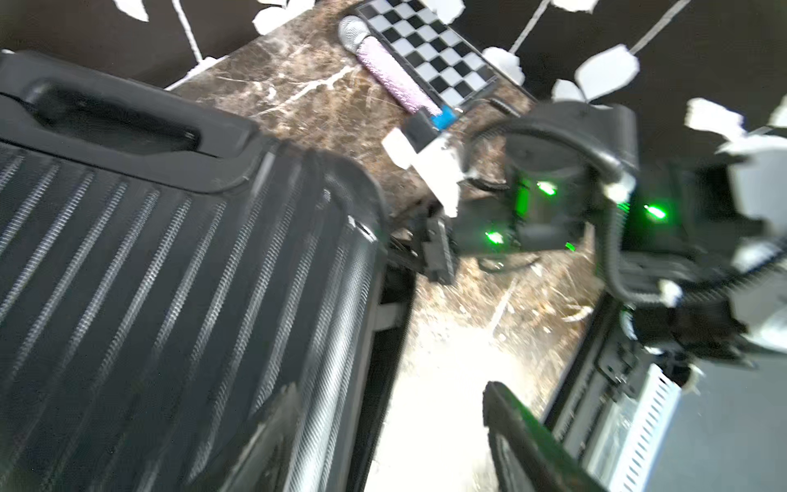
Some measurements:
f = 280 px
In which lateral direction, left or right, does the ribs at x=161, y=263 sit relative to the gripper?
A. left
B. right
A.
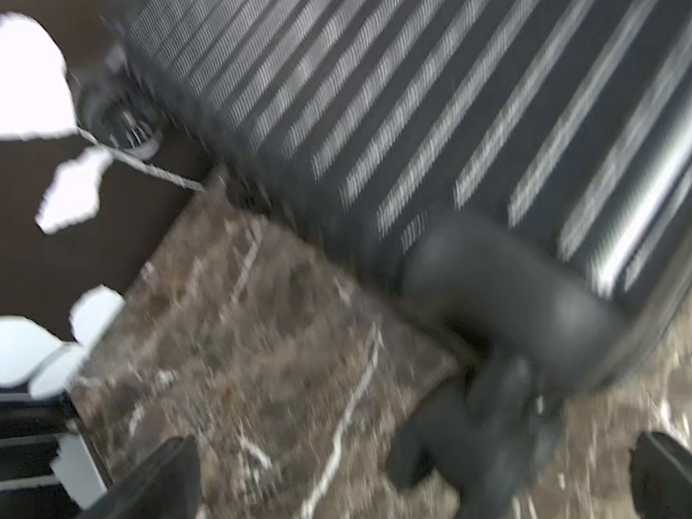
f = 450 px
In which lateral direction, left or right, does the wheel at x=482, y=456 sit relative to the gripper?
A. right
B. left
A.
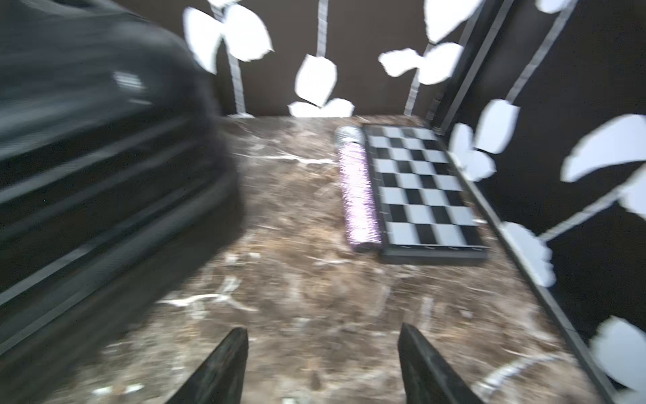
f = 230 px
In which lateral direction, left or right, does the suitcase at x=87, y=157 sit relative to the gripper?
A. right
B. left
B.
